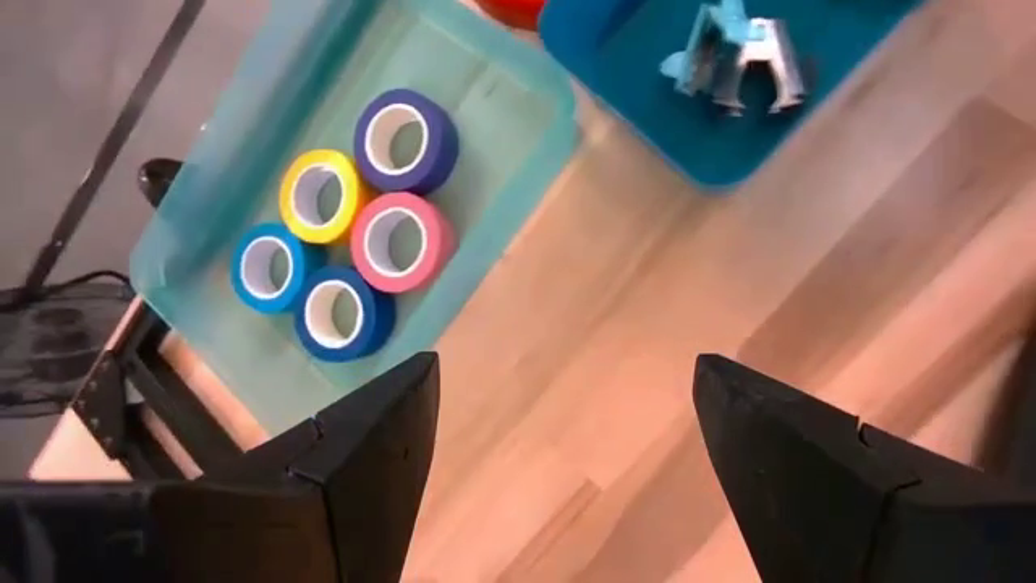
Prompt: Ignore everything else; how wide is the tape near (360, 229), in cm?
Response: 6.3cm

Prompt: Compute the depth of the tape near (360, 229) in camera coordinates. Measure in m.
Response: 0.326m

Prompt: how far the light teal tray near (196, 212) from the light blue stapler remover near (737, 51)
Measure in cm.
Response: 33.8cm

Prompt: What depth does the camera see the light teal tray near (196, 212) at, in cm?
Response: 34.4cm

